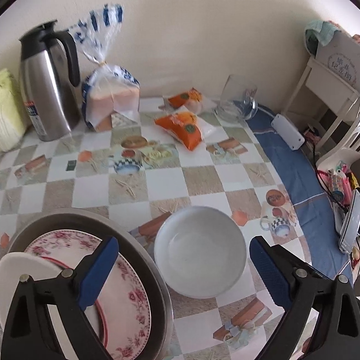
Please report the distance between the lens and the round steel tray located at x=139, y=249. About 16.8 centimetres
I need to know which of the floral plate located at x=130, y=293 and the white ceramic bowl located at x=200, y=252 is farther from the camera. The white ceramic bowl
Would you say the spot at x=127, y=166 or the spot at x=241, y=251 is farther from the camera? The spot at x=127, y=166
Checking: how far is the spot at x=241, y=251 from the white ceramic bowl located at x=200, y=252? About 5.9 centimetres
